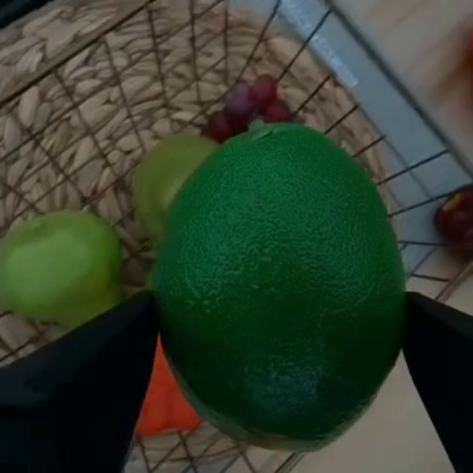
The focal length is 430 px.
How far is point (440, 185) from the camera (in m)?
0.389
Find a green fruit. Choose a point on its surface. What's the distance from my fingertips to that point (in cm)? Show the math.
Where the fingertips would meet: at (282, 314), depth ≈ 11.0 cm
Green fruit: at (280, 271), depth ≈ 8.7 cm
Forward = object depth - fingertip depth = 8.7 - 11.0 = -2.3 cm
Right of the fingertips ≈ -0.2 cm
Down from the fingertips ≈ -1.3 cm
Distance = √(forward² + right² + down²) = √((-2.3)² + (-0.2)² + (-1.3)²) = 2.6 cm
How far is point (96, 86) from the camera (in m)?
0.326
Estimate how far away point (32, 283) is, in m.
0.238
